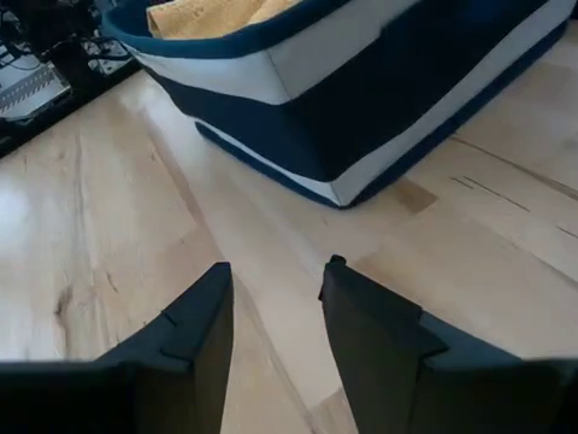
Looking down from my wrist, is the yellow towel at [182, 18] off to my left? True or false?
true
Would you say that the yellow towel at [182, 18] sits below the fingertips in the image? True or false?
false
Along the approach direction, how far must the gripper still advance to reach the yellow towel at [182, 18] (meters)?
0.263
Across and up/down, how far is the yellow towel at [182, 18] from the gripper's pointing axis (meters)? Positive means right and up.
[-0.059, 0.097]
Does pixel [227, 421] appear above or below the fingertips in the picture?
below
